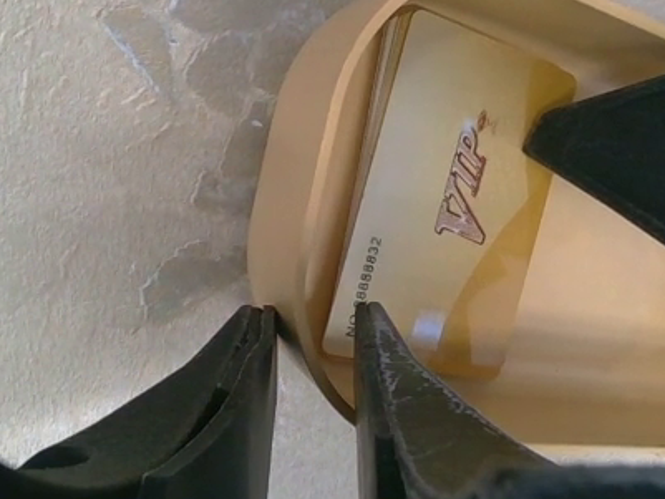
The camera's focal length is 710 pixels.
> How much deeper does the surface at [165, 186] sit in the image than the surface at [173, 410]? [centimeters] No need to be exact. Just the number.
7
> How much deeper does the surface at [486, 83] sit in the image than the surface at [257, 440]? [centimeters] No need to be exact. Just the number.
7
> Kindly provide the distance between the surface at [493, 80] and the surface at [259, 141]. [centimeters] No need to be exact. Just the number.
6
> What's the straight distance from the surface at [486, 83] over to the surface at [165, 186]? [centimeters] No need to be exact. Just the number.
8
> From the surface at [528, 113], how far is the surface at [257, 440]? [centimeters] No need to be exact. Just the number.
12
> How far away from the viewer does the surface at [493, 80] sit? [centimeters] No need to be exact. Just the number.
18
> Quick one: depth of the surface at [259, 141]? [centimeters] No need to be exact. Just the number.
17
